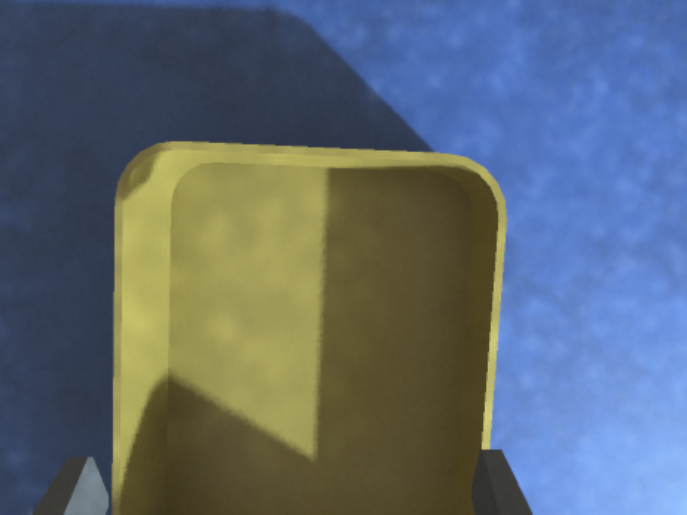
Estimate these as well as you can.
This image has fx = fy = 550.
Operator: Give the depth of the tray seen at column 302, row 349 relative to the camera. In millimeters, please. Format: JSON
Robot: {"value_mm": 215}
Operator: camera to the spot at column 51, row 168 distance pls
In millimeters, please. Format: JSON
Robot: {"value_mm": 218}
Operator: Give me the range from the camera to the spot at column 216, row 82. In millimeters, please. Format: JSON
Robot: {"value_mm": 212}
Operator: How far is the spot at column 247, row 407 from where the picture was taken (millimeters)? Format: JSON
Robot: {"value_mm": 218}
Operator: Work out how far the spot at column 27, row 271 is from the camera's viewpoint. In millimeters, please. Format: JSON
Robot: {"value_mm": 221}
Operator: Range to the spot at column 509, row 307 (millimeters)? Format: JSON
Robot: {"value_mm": 213}
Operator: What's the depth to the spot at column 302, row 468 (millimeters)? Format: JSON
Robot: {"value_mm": 219}
